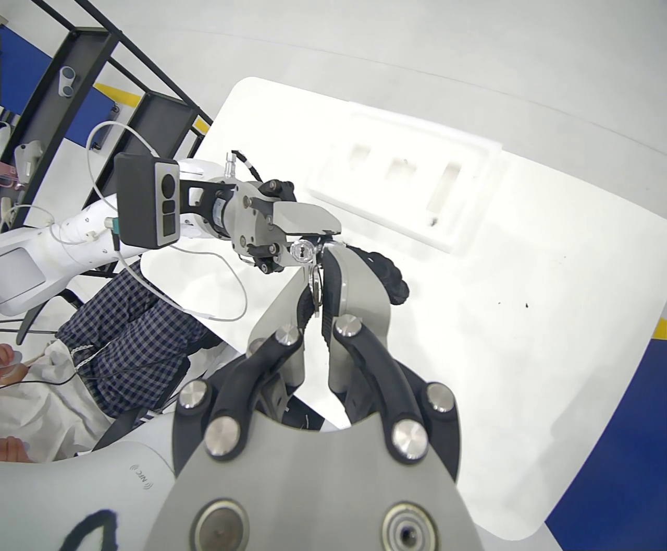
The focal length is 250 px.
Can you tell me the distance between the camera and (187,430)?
0.202 feet

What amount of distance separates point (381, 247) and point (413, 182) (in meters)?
0.135

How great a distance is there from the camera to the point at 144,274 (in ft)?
2.079

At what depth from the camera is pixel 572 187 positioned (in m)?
0.409

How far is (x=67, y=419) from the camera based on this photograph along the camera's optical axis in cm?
59.0

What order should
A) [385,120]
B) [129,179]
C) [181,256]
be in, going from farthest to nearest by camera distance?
[181,256]
[385,120]
[129,179]

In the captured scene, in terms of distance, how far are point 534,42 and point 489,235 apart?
1.357 meters

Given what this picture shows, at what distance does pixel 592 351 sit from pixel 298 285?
1.756 feet

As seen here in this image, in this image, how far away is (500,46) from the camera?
1.079 meters

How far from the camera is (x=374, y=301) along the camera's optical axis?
0.099 meters

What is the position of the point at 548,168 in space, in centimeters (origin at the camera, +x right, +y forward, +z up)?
(40.8, 42.4, 18.0)

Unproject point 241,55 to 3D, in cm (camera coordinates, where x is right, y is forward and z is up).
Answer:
(-54.6, 152.7, 136.1)

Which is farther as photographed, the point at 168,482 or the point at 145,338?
the point at 145,338

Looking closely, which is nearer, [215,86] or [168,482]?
[168,482]

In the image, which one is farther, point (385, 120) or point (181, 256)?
point (181, 256)

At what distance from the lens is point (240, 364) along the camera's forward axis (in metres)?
0.075

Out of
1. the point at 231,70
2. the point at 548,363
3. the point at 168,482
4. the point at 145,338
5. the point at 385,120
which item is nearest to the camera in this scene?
the point at 168,482

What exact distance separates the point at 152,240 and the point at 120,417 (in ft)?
2.318

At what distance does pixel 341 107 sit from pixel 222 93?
55.14 inches

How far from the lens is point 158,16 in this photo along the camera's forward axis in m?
1.871

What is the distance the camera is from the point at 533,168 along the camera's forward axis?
1.414 ft

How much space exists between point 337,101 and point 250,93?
0.809 feet

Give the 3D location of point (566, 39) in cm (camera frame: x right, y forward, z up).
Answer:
(113.5, 98.7, 106.8)
